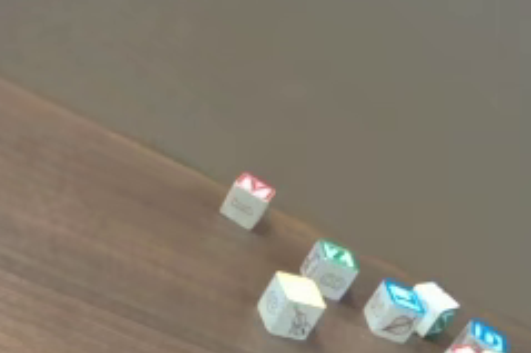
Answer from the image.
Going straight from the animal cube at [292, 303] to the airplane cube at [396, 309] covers 10.3 cm.
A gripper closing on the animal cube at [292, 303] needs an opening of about 3.6 cm.
